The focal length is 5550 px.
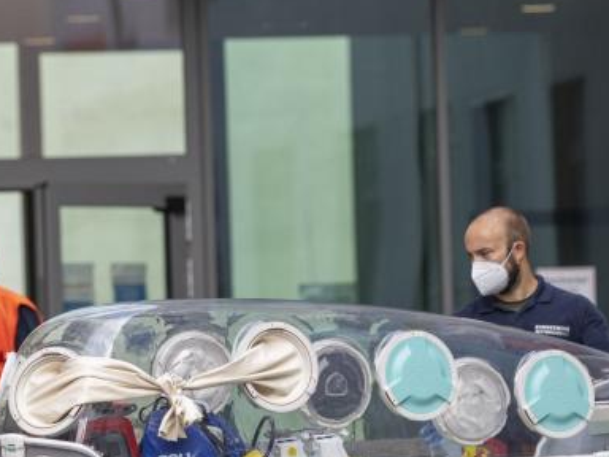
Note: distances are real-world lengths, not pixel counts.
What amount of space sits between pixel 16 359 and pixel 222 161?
13.5 m

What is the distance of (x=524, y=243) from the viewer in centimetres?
1742

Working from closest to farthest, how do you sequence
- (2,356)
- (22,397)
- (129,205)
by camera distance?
(22,397) → (2,356) → (129,205)

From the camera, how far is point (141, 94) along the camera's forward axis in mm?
28829

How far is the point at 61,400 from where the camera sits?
1517cm

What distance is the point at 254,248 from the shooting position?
2913 cm

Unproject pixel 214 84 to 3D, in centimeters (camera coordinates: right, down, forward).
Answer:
(-47, -75, 2901)

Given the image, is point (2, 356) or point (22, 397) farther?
point (2, 356)

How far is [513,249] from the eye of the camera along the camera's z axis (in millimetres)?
17306

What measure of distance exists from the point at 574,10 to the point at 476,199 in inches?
44.6

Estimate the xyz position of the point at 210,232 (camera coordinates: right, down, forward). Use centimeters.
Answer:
(-49, 2, 2884)

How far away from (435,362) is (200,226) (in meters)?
13.2

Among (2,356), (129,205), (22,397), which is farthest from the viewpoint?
(129,205)

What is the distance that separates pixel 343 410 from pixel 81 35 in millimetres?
13282

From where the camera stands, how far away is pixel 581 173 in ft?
97.4

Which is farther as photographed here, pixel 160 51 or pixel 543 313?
pixel 160 51

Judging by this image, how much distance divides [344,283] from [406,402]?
13.7 meters

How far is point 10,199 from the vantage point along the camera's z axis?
28678 millimetres

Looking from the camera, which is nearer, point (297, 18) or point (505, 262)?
point (505, 262)

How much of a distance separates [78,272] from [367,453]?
12966 millimetres

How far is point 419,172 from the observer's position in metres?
29.4

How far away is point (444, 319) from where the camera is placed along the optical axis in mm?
15967

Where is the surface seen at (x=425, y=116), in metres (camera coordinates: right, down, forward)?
(0.64, -0.59, 29.38)
